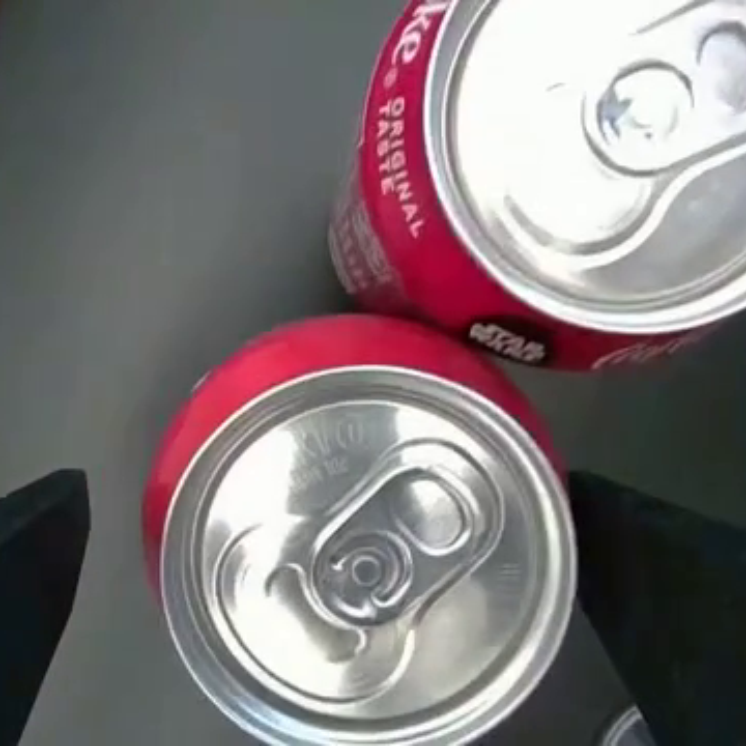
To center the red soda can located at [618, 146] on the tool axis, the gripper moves 1.1 inches right and 2.1 inches up.
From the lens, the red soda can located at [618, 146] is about 2.9 inches away.
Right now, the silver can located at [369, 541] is 1.3 inches from the gripper tips.
